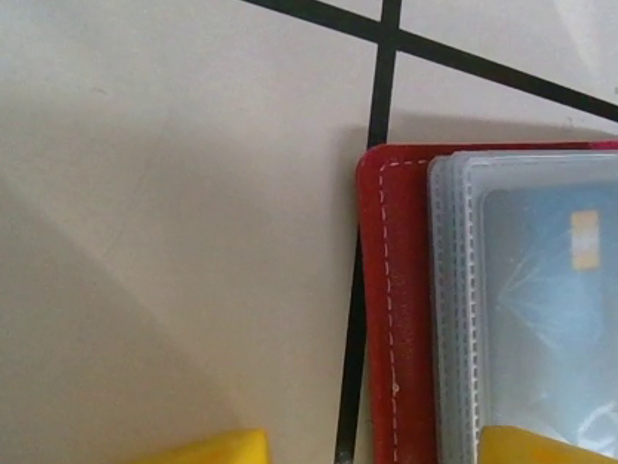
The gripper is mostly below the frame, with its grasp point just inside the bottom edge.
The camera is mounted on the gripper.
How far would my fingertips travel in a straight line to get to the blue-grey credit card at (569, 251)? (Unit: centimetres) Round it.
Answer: Looks like 5 cm.
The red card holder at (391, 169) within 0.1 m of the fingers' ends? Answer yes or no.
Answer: yes
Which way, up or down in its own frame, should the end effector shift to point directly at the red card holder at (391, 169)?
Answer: It's up.
